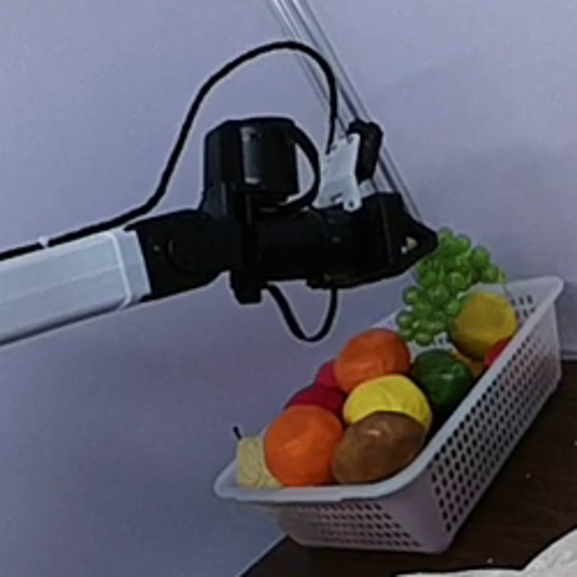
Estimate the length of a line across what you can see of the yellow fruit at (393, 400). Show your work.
Real span ≈ 6.8 cm
Endpoints: (350, 397), (428, 404)
Span in pixels = √((428 − 350)² + (404 − 397)²) = 78 px
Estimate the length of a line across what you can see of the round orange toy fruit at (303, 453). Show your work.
Real span ≈ 7.0 cm
Endpoints: (303, 405), (303, 485)
Span in pixels = 485 − 405 = 80 px
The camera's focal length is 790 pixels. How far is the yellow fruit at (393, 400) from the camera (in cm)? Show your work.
Distance from the camera = focal length × real span ÷ span in pixels = 790 × 6.8 ÷ 78 = 68.9 cm
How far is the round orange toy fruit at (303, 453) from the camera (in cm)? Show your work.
Distance from the camera = focal length × real span ÷ span in pixels = 790 × 7.0 ÷ 80 = 69.1 cm
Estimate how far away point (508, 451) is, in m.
0.733
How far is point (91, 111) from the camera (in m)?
0.742
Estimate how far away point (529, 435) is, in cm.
76.3
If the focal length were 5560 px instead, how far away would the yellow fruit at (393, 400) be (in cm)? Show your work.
Distance from the camera = focal length × real span ÷ span in pixels = 5560 × 6.8 ÷ 78 = 484.7 cm
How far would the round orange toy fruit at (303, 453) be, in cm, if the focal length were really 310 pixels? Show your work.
Distance from the camera = focal length × real span ÷ span in pixels = 310 × 7.0 ÷ 80 = 27.1 cm
